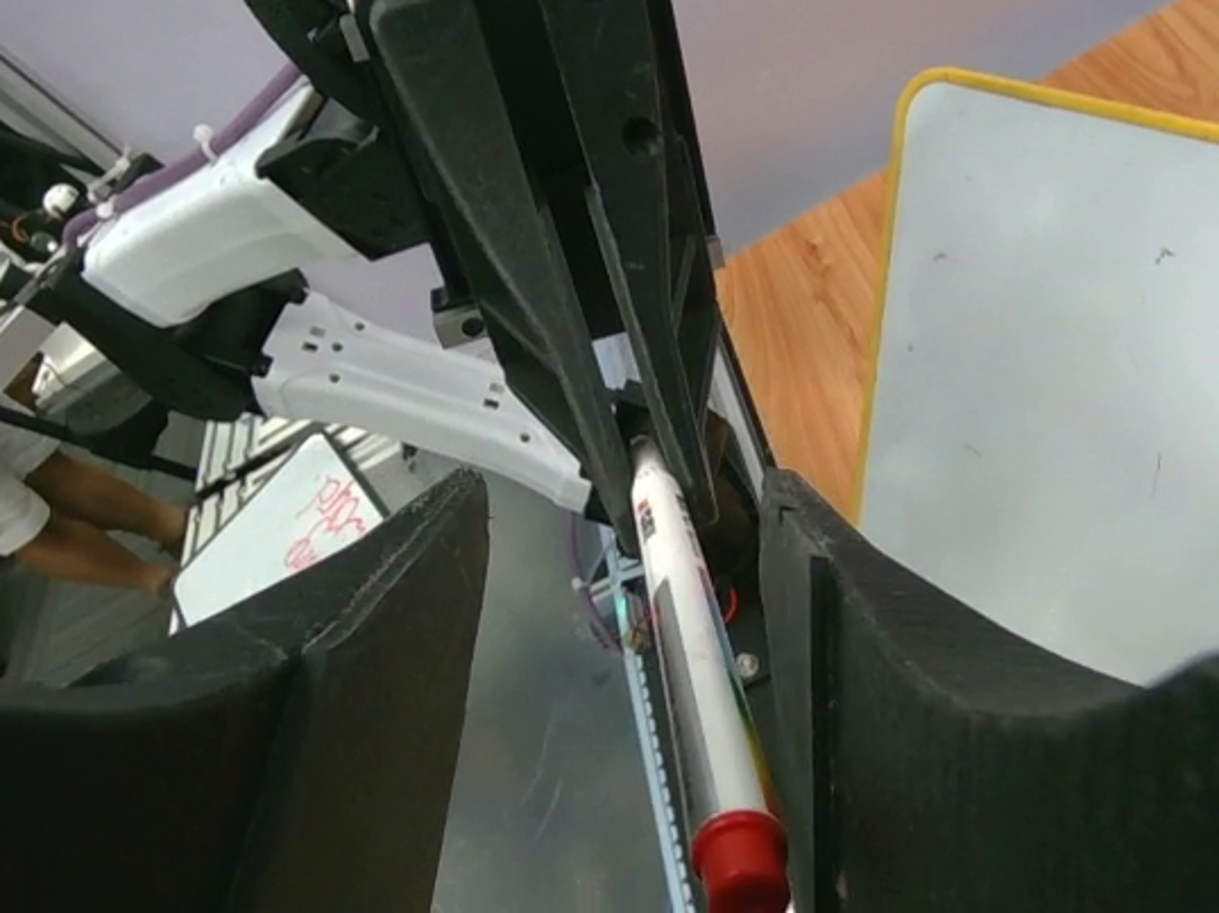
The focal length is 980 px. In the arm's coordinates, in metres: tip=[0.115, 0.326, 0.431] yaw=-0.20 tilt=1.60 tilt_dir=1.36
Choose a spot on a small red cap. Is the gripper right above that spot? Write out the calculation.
Small red cap: at (739, 834)
Where the gripper would land: (671, 541)
Offset right in the image: about 0.020 m
Offset up in the image: about -0.054 m
Image right, in the arm's axes = (cos(yaw), sin(yaw)) = (cos(-0.20), sin(-0.20)) = (0.980, -0.199)
Image up, in the arm's axes = (-sin(yaw), cos(yaw)) = (0.199, 0.980)
Move = offset right * image right + offset up * image up = 0.020 * (0.980, -0.199) + (-0.054) * (0.199, 0.980) = (0.009, -0.057) m
Goal = tip + move = (0.115, 0.326) + (0.009, -0.057) = (0.124, 0.269) m
Distance to move = sqrt(0.009^2 + (-0.057)^2) = 0.058 m
Lined up (within 0.02 m)? 0.058 >= 0.02, so no
